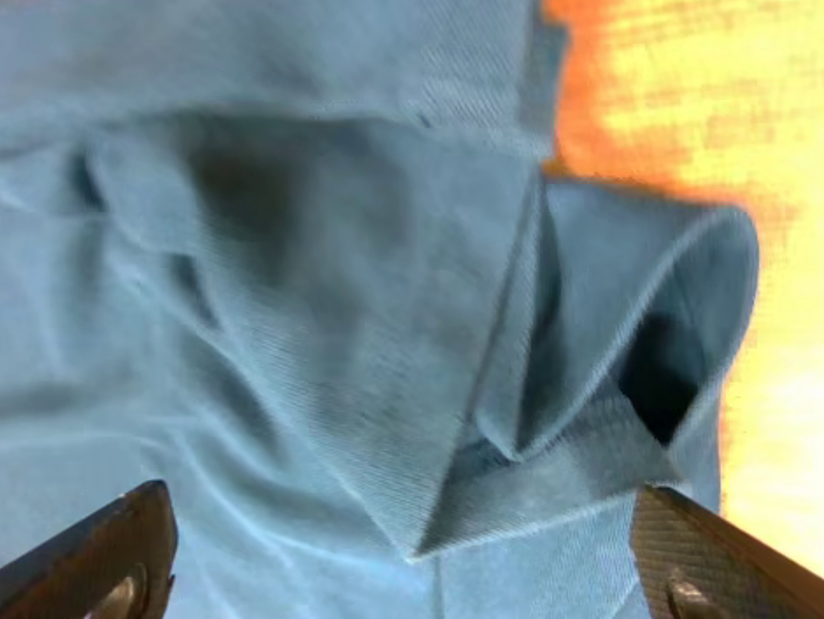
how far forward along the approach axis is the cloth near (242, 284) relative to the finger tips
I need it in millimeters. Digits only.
66
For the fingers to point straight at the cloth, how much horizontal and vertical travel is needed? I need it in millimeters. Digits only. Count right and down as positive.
-46, -13
